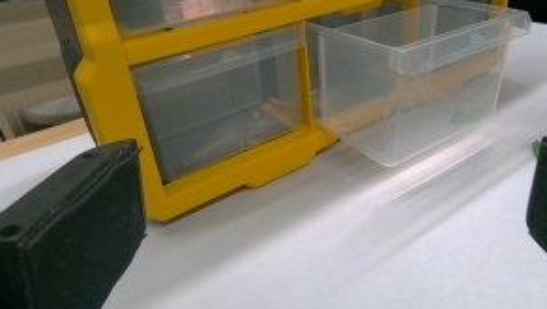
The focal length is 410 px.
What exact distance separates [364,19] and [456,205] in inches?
5.93

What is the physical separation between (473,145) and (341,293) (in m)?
0.175

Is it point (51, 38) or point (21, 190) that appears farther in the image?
point (51, 38)

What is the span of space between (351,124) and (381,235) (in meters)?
0.077

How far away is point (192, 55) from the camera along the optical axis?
235mm

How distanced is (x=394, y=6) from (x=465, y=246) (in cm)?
19.1

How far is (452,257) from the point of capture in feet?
0.726

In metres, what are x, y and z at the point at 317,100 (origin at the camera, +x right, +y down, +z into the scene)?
(0.033, -0.040, 0.298)

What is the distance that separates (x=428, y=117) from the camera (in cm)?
25.8

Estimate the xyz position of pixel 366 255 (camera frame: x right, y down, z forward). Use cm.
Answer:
(5.2, 5.7, 23.0)

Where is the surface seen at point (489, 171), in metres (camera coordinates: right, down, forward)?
(0.153, 0.012, 0.282)

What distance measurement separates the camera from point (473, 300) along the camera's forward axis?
0.650 feet

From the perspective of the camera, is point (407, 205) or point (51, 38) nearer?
point (407, 205)

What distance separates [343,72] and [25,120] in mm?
1288

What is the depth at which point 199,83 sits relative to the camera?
0.824 ft

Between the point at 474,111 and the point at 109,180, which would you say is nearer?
the point at 109,180

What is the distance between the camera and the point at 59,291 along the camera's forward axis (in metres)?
0.067

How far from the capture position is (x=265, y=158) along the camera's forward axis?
28.7 cm

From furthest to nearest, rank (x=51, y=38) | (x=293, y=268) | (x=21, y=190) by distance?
(x=51, y=38)
(x=21, y=190)
(x=293, y=268)

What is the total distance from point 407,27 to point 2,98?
4.159ft

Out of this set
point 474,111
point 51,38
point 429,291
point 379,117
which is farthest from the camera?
point 51,38

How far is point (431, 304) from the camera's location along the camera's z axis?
199 mm

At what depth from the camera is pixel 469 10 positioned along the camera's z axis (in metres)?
0.283
